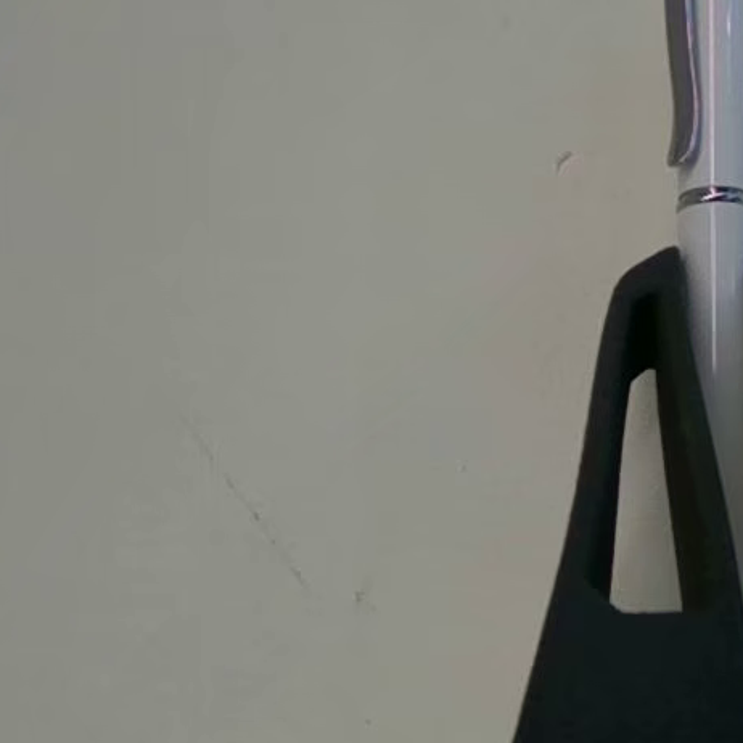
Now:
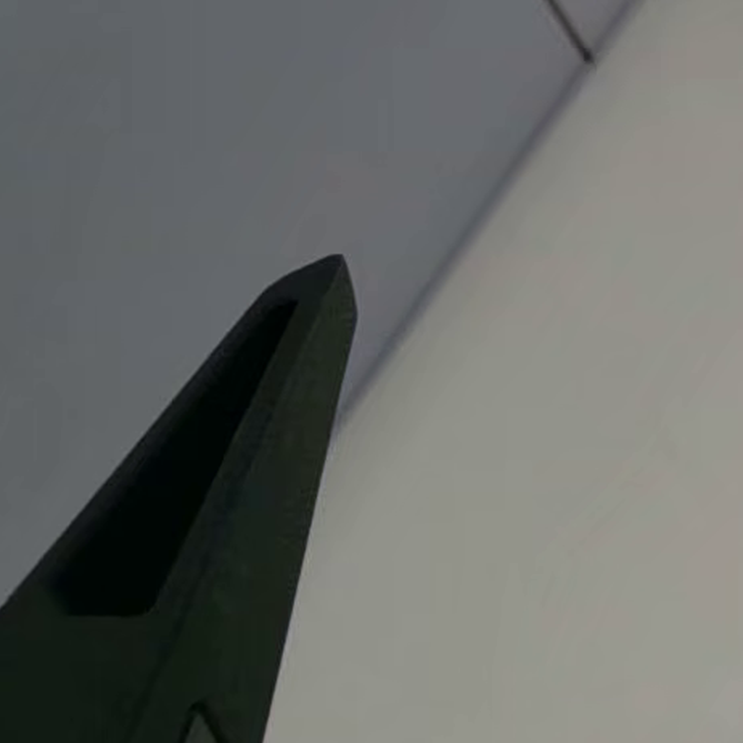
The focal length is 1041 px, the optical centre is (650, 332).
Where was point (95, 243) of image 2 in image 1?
out of view
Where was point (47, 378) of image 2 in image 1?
out of view
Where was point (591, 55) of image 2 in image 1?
out of view
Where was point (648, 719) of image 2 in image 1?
out of view
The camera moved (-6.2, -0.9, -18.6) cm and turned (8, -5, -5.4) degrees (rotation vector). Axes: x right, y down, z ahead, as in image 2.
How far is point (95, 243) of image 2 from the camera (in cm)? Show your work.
In image 1: out of view, so can't triangulate
Estimated depth ≈ 29.8 cm
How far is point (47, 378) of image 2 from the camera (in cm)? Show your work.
In image 1: out of view, so can't triangulate
Estimated depth ≈ 30.3 cm
